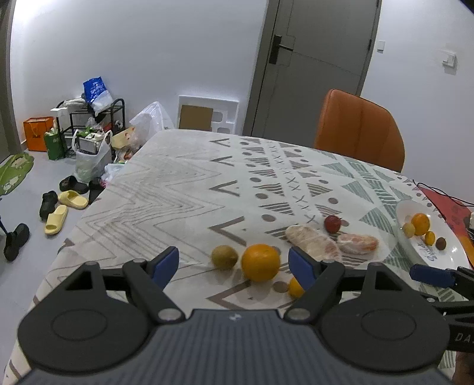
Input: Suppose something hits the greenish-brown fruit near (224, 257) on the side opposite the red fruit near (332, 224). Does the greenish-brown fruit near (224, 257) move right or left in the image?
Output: right
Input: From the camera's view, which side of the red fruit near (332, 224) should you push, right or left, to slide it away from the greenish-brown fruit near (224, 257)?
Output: left
